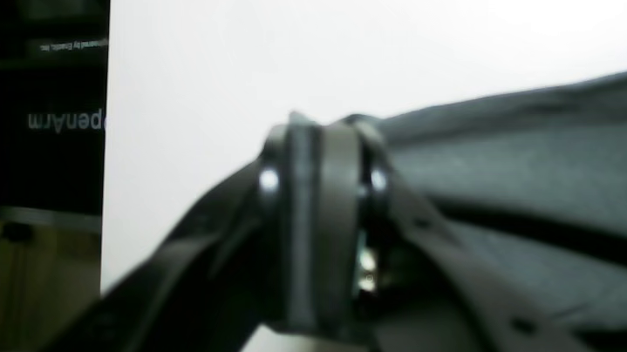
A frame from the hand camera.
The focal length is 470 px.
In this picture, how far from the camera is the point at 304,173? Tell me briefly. I'd say 9.4 centimetres.
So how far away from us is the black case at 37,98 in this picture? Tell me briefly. It's about 94.8 centimetres away.
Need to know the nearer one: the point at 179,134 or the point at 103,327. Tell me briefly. The point at 103,327, by the look of it.
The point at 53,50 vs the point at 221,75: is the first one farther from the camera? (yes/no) Yes.
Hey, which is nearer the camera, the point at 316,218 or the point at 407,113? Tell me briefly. The nearer one is the point at 316,218.
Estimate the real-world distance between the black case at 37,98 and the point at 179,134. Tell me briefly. I get 85.8 centimetres.
